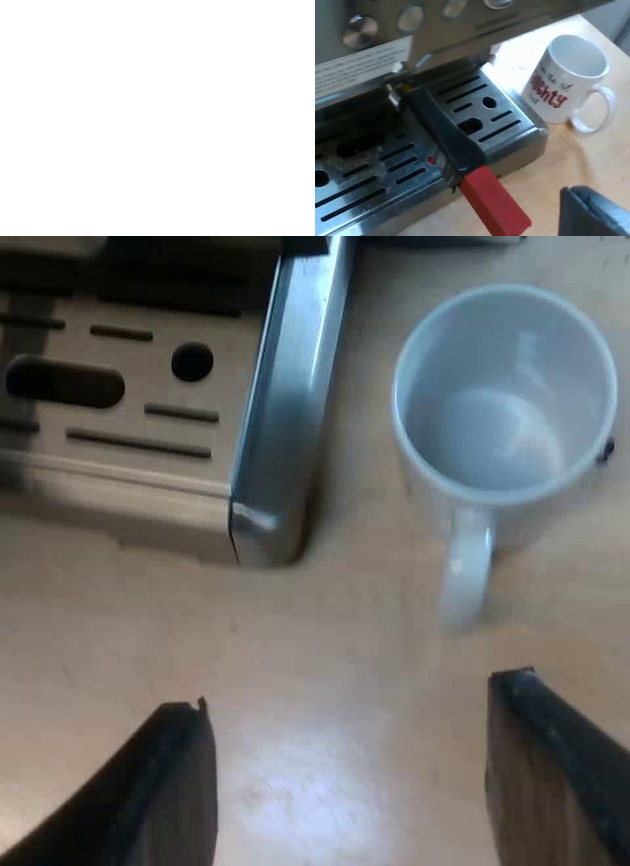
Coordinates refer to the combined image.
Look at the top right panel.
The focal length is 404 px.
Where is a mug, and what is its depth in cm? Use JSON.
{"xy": [567, 78], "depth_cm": 49.4}
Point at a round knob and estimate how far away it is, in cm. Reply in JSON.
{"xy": [360, 29], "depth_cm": 19.8}
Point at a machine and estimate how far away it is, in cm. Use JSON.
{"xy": [403, 24], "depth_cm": 21.4}
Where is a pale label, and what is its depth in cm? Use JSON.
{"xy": [350, 71], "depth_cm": 21.6}
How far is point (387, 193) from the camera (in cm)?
39.0
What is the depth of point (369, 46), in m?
0.210
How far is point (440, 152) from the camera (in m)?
0.263
